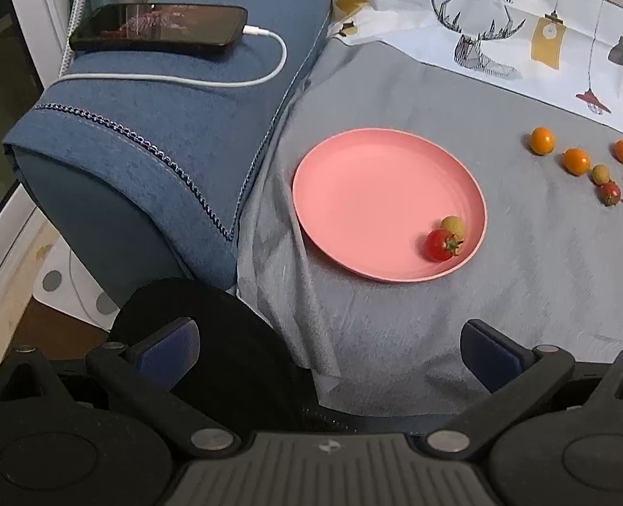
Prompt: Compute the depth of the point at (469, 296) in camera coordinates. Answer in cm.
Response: 36.5 centimeters

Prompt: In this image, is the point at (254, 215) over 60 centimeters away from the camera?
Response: no

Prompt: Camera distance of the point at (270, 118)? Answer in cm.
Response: 40.8 centimeters

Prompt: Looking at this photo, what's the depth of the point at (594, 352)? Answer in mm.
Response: 330 millimeters

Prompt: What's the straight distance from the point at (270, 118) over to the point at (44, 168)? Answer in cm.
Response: 24.0 centimeters

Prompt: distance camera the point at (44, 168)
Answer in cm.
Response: 24.4 centimeters

